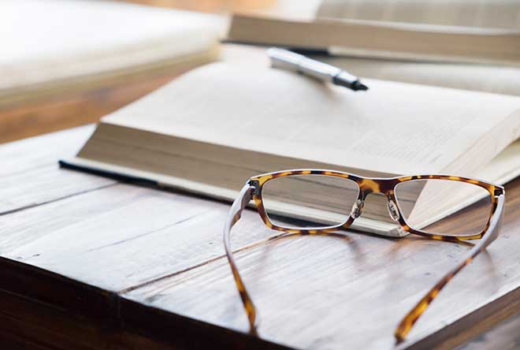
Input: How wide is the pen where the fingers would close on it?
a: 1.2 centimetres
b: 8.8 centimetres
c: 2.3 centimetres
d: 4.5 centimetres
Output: a: 1.2 centimetres
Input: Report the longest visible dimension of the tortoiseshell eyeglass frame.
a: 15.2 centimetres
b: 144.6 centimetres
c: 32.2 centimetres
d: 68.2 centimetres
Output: a: 15.2 centimetres
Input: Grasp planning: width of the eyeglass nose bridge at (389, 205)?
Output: 1.8 centimetres
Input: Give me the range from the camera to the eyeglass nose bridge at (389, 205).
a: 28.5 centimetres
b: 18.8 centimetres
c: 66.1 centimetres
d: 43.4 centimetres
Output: c: 66.1 centimetres
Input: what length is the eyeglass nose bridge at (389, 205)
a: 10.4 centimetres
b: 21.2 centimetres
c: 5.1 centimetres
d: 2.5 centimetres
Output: d: 2.5 centimetres
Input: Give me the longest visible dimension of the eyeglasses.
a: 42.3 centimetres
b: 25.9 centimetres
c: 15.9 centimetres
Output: c: 15.9 centimetres
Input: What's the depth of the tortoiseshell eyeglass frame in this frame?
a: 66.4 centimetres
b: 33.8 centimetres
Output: a: 66.4 centimetres
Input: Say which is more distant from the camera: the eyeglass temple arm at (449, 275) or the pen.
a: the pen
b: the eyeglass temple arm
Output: a: the pen
